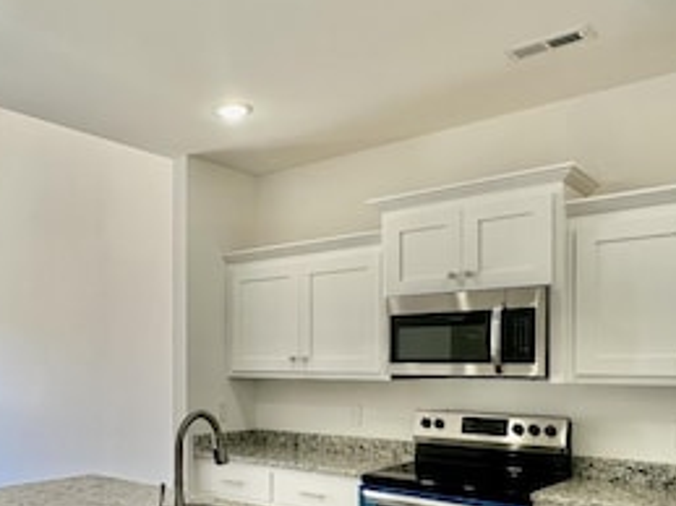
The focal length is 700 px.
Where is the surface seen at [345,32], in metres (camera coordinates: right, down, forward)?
(-0.02, -0.81, 2.90)

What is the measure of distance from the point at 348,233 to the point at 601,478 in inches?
73.3

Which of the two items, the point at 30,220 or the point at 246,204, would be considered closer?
the point at 246,204

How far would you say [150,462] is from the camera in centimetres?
489

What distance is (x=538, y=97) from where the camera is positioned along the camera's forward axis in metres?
3.78

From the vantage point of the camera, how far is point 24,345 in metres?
6.03

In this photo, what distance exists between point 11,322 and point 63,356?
0.93 metres

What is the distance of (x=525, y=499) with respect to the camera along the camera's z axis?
2933mm

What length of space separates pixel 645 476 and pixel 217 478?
2070 mm

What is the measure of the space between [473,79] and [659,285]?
1.16 m

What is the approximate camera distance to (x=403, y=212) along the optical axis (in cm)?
371

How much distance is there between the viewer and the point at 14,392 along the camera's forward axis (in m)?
6.05

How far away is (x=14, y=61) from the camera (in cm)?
282

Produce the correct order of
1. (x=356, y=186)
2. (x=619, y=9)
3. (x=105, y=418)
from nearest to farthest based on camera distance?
(x=619, y=9)
(x=356, y=186)
(x=105, y=418)

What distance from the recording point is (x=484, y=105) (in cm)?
382

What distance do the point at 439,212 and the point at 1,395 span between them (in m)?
4.77

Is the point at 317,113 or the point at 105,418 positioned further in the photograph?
the point at 105,418

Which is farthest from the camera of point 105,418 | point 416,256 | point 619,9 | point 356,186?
point 105,418

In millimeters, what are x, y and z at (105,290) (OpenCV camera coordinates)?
(-1905, 306, 5447)

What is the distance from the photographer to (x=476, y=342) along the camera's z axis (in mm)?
3451

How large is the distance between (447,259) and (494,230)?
242 mm

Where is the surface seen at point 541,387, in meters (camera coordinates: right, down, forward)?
(0.93, 0.68, 3.64)

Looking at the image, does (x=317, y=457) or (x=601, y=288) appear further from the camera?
(x=317, y=457)
